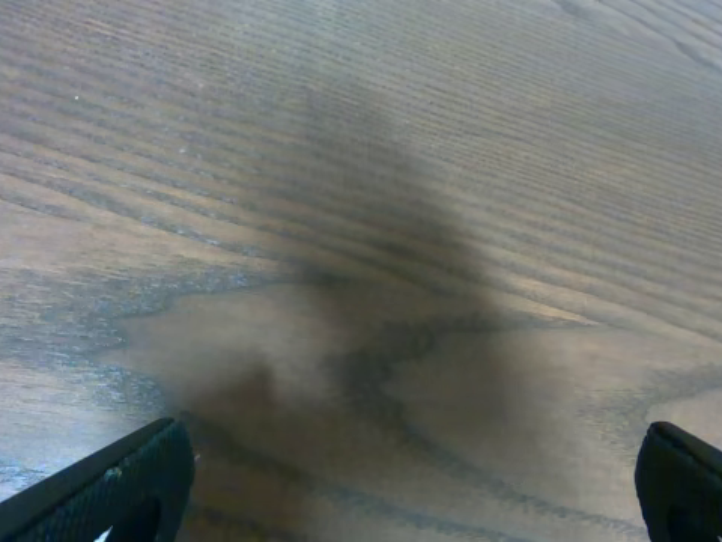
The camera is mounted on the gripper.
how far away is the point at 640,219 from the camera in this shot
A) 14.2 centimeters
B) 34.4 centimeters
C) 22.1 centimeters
C
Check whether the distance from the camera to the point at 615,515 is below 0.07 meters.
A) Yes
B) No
B
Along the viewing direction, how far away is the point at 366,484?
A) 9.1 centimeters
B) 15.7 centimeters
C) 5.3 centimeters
B
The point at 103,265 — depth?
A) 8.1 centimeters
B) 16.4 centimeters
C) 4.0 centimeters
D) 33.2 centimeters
B
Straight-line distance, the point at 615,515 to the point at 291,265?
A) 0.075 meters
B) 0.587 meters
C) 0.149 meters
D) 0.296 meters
C
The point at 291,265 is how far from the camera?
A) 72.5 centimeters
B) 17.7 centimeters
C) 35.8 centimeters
B
